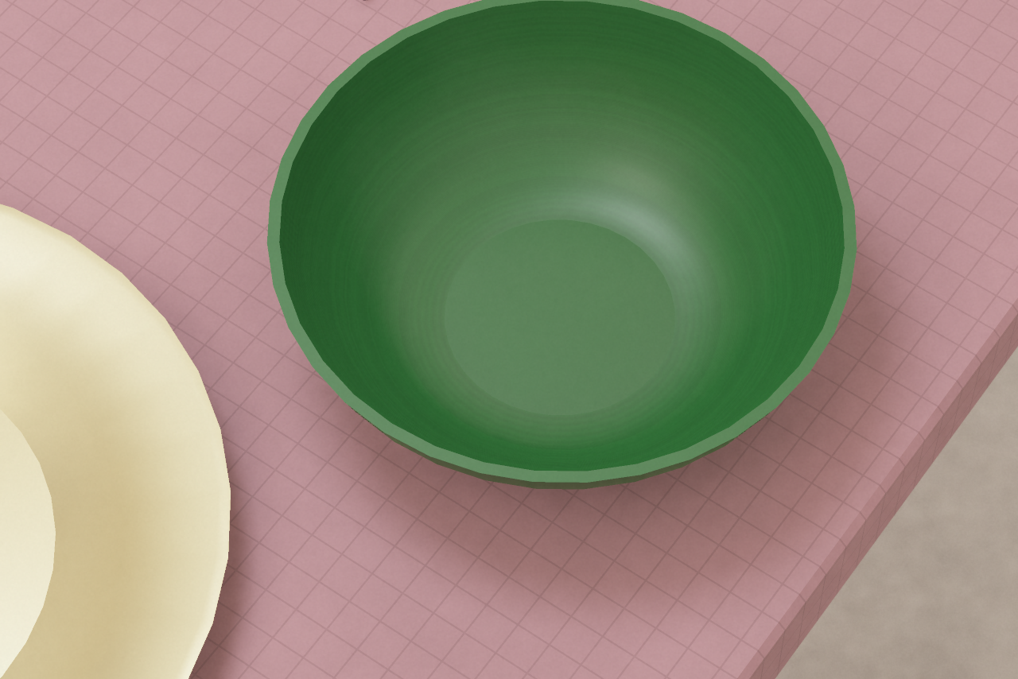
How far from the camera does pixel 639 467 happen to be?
716 millimetres

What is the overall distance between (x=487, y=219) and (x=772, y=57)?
0.095 meters

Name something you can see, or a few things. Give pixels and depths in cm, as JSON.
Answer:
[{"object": "bowl", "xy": [561, 239], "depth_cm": 79.9}]

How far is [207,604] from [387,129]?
5.39 inches

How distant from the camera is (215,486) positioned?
0.747 meters

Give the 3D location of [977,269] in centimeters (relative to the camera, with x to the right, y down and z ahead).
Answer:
(12.2, -1.8, 79.9)

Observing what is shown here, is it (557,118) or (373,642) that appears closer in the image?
(373,642)

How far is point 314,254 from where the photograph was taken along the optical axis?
0.767 m

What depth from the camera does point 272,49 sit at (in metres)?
0.837

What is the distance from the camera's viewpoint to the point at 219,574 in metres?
0.734

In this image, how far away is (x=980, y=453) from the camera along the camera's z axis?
180.5cm

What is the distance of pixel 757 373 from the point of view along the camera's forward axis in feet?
2.489

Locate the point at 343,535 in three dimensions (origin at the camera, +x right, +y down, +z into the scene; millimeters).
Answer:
(-41, 48, 759)

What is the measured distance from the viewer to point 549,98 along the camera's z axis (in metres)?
0.802

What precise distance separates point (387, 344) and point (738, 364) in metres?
0.088

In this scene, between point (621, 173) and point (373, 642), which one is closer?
point (373, 642)

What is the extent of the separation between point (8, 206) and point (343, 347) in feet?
0.364
